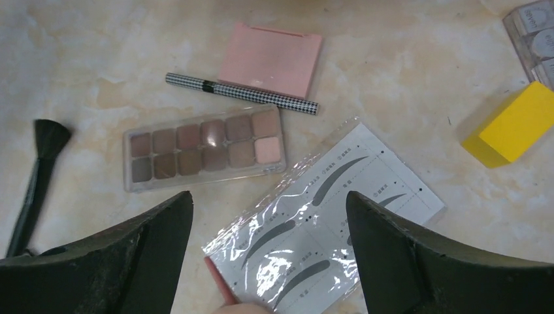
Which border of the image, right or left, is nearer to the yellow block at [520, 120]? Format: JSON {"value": "right"}
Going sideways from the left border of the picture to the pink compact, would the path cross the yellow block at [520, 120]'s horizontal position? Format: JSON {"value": "no"}
